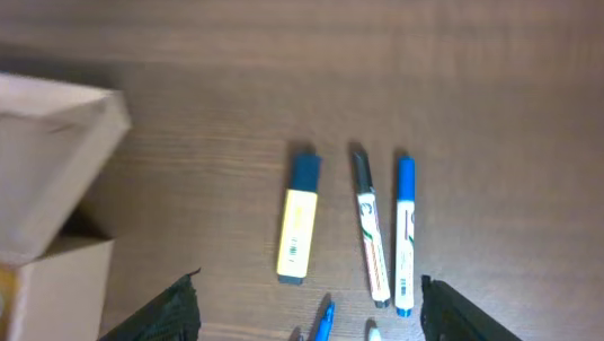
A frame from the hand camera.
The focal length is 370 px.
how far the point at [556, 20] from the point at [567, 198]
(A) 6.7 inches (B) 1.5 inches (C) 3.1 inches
A
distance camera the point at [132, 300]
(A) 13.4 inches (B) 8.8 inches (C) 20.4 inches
A
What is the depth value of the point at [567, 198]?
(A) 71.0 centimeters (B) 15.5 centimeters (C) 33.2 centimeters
C
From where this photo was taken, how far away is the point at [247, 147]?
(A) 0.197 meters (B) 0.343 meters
B
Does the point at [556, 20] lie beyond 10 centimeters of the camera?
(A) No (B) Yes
B
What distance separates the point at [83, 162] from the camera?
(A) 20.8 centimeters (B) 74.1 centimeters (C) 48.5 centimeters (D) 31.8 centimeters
D
